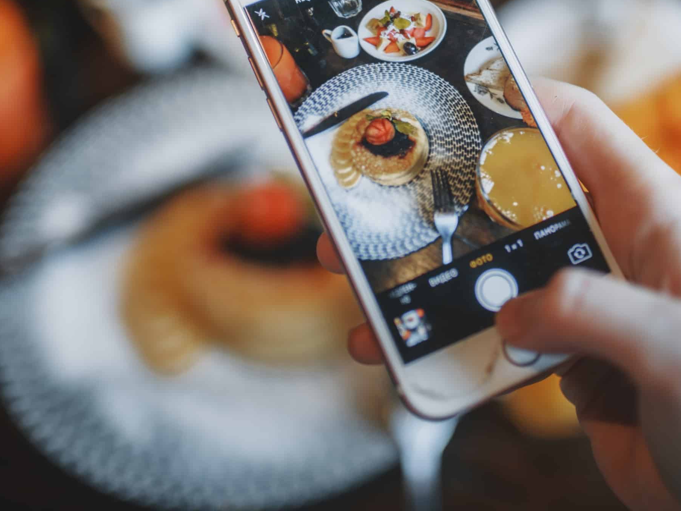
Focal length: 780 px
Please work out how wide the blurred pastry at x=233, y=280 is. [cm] around 10.5 cm
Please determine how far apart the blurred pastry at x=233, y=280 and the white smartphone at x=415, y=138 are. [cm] around 17.4 cm
